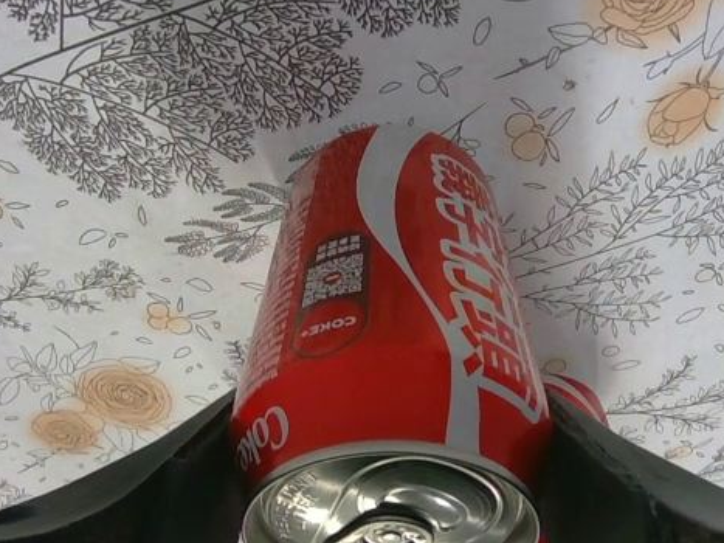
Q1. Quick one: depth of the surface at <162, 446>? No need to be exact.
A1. 10 cm

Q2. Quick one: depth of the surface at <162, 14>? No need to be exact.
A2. 17 cm

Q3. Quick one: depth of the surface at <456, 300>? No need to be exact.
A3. 11 cm

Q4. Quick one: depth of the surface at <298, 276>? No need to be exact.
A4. 13 cm

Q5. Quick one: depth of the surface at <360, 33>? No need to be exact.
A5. 17 cm

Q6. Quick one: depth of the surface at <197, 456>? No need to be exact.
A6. 10 cm

